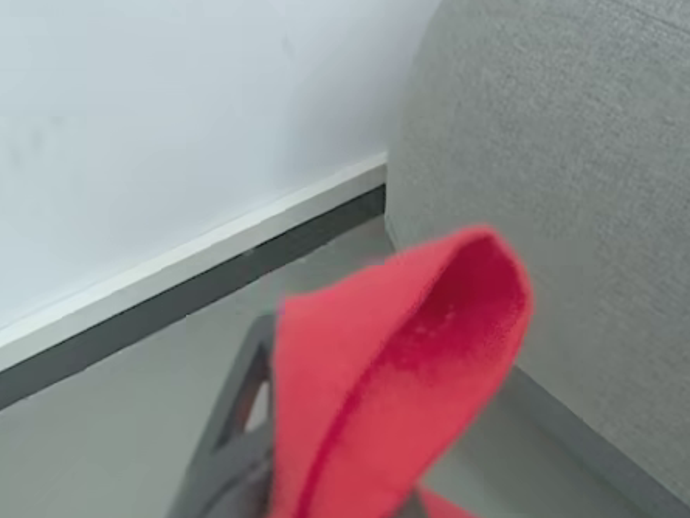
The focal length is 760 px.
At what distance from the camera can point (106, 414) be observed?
54.0 cm

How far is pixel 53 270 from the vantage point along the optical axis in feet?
1.683

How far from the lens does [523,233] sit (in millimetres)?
411

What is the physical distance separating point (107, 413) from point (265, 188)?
8.64 inches

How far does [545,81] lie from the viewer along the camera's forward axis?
0.390 meters

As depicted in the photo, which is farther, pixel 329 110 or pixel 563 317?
pixel 329 110

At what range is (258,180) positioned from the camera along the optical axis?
609 millimetres

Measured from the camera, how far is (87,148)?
1.568 feet

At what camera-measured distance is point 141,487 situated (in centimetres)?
50.5

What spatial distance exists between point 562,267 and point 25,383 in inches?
15.15

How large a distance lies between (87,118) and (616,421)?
356mm

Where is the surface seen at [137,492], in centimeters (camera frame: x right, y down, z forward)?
(-14.2, 16.1, 50.1)

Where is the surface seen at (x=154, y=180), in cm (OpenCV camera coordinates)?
(-13.5, -5.6, 53.2)

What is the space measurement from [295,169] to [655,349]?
0.343m

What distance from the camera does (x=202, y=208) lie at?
22.89 inches

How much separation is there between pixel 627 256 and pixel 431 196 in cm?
12.2

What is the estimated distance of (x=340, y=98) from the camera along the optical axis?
2.039 ft

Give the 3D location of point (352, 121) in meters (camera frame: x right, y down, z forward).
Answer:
(0.006, -0.116, 0.650)

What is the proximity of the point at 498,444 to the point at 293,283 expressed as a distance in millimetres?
226
